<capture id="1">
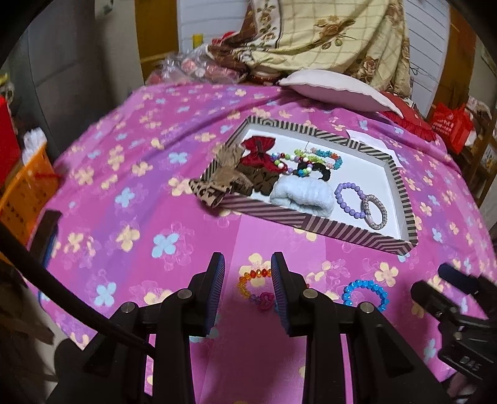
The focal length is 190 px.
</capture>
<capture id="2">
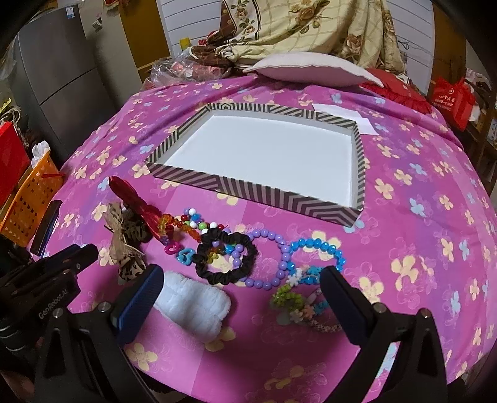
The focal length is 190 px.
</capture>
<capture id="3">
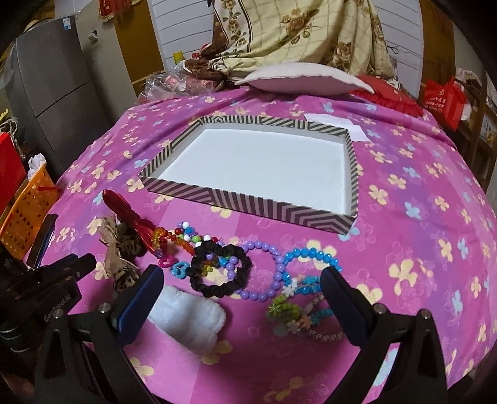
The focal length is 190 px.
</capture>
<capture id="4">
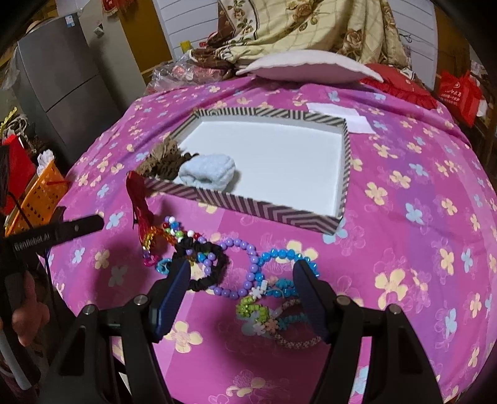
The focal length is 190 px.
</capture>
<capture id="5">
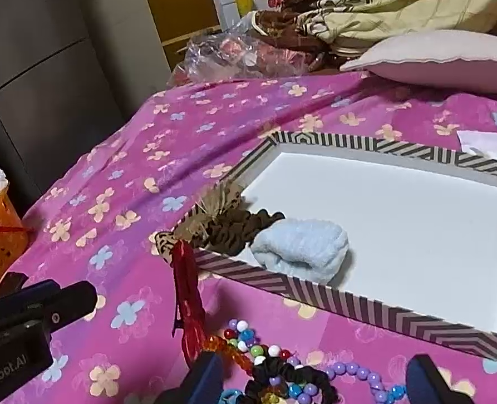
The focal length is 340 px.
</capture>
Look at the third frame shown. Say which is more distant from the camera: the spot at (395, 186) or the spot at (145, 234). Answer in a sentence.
The spot at (395, 186) is further away.
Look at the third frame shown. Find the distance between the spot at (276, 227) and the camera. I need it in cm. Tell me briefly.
About 23.2 centimeters.
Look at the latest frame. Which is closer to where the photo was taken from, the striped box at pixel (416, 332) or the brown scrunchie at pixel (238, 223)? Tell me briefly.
The striped box, I think.
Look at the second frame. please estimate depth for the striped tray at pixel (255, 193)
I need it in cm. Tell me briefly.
Close to 23.1 centimeters.
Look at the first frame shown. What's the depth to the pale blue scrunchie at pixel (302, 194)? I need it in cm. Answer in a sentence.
That's 23.3 centimeters.
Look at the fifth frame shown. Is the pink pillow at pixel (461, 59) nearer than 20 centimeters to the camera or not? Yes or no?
no
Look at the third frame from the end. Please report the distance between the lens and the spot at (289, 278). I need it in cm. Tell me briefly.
Approximately 18.2 centimeters.
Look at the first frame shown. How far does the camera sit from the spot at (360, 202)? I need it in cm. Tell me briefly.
Maybe 27.9 centimeters.
